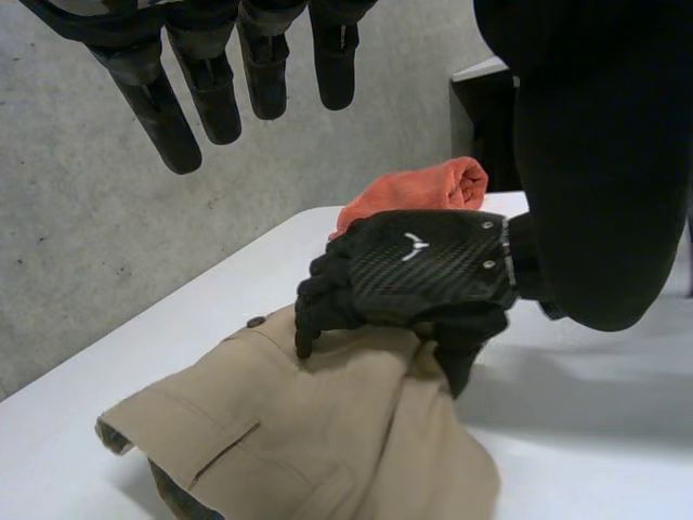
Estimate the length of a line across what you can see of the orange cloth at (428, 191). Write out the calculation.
True size: about 23.1 cm
Opposite edges: (342, 209), (487, 179)
Apparent size = sqrt((487 - 342)^2 + (209 - 179)^2) = 148 px
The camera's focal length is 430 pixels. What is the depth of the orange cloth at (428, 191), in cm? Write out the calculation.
Distance = focal length * true size / apparent size = 430 * 23.1 / 148 = 67.1 cm
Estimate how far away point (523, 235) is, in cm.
24.8
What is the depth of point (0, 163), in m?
0.55
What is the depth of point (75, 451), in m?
0.41
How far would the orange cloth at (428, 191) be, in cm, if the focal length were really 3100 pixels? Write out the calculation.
Distance = focal length * true size / apparent size = 3100 * 23.1 / 148 = 483.9 cm
